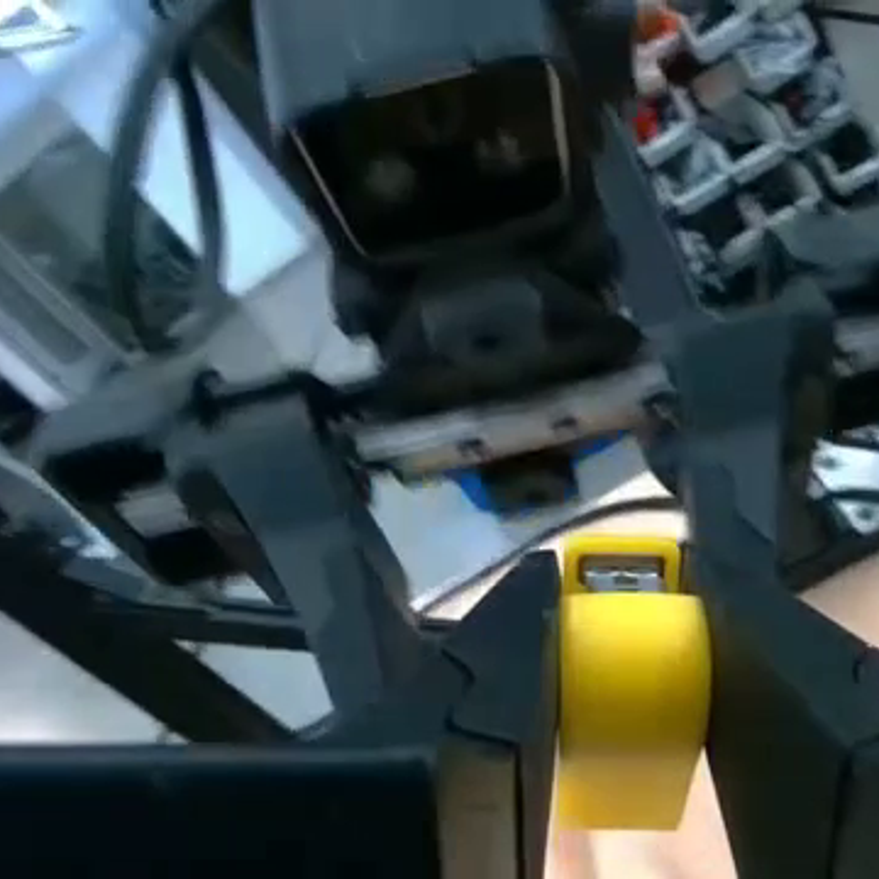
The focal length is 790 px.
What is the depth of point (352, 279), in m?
0.165
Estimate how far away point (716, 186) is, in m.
1.943
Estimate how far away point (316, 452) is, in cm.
15.2
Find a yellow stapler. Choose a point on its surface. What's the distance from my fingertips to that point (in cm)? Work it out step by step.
Where the fingertips would meet: pixel (618, 577), depth ≈ 10.9 cm
Yellow stapler: pixel (626, 697), depth ≈ 9.1 cm
Forward = object depth - fingertip depth = 9.1 - 10.9 = -1.8 cm
Right of the fingertips ≈ -0.1 cm
Down from the fingertips ≈ 1.1 cm
Straight-line distance = sqrt(forward^2 + right^2 + down^2) = sqrt((-1.8)^2 + (-0.1)^2 + 1.1^2) = 2.1 cm
